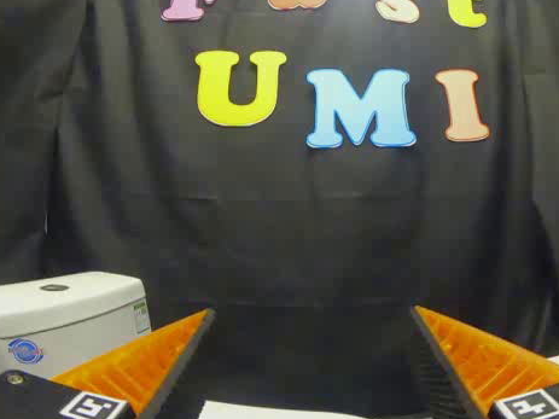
Tell me the distance from the viewpoint to the spot at (237,152). Use centimetres. Roughly is fine. 123 cm
Is the spot at (348,362) out past 60 cm from the camera? True or false? true
Depth estimate for the spot at (338,44), please. Use centimetres. Roughly is fine. 127 cm
